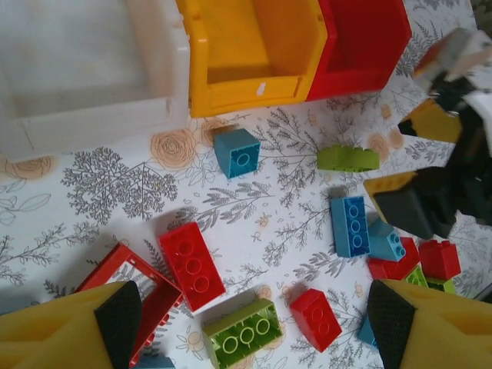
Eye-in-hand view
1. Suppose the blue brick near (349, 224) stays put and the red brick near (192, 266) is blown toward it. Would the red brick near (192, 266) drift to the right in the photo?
yes
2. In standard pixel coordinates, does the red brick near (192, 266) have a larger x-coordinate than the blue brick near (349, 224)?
no
